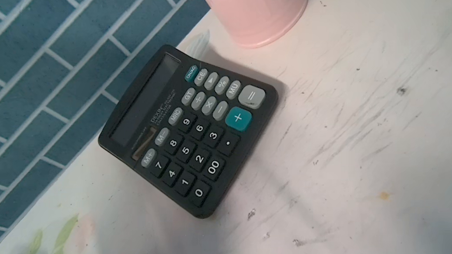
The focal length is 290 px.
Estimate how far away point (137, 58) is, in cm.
42.0
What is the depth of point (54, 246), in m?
0.31
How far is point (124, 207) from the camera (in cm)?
28.9
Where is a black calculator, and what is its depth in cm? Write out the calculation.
Position in the image: (192, 113)
Edges: (150, 183), (221, 67)
Size in the image = √((221 − 150)² + (183 − 67)²) = 136 px
Actual size ≈ 11.7 cm
Distance = focal length × actual size / size in the image = 290 × 11.7 / 136 = 24.9 cm
